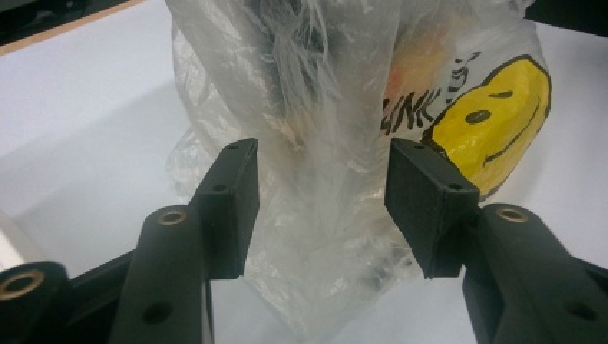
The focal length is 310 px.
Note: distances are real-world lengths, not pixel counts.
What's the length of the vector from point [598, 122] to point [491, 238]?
about 29.4 cm

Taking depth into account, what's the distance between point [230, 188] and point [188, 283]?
about 2.8 cm

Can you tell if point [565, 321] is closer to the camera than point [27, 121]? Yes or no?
yes

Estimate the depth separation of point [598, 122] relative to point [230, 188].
about 18.3 cm

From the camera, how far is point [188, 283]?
about 5.6 cm

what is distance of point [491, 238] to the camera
about 6.5 cm

